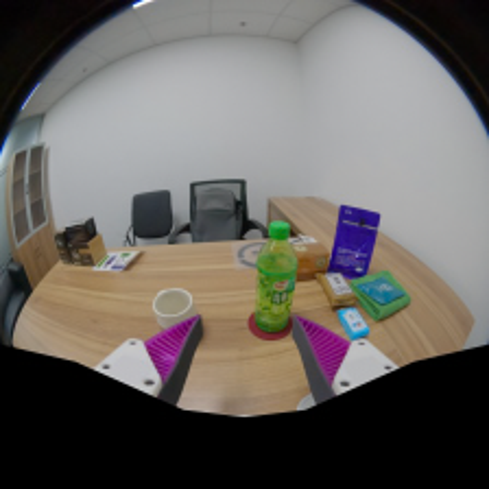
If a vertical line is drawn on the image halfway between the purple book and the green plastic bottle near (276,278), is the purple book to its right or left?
right
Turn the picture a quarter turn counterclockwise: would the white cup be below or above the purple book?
below
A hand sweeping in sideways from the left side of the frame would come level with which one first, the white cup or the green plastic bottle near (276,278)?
the white cup
